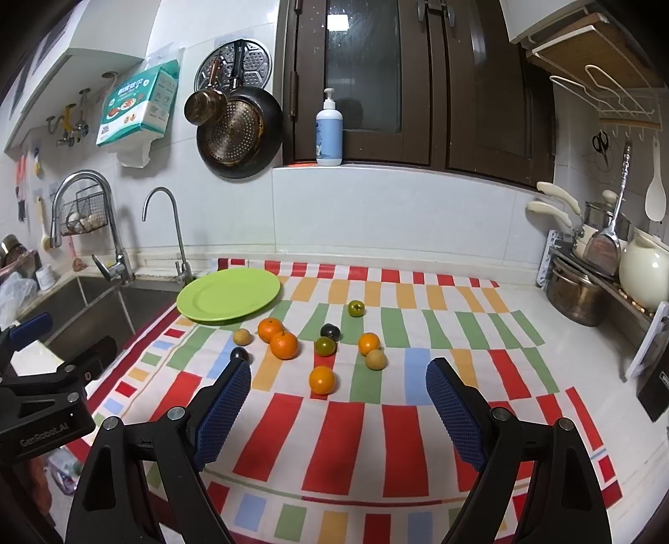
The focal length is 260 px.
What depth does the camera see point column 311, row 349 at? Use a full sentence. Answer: The depth of point column 311, row 349 is 0.368 meters.
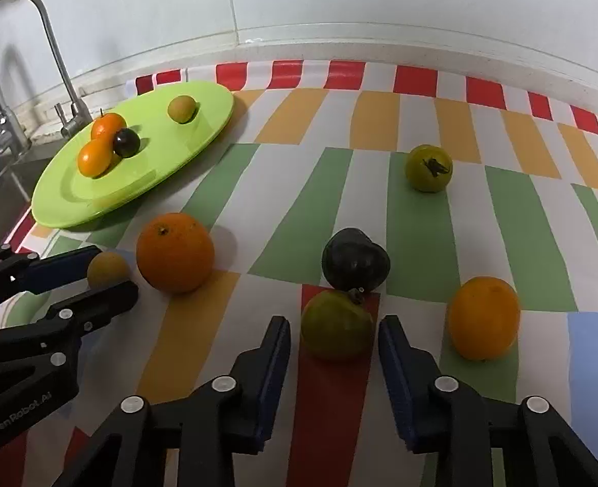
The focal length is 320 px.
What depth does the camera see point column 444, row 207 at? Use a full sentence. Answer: The depth of point column 444, row 207 is 0.170 meters.
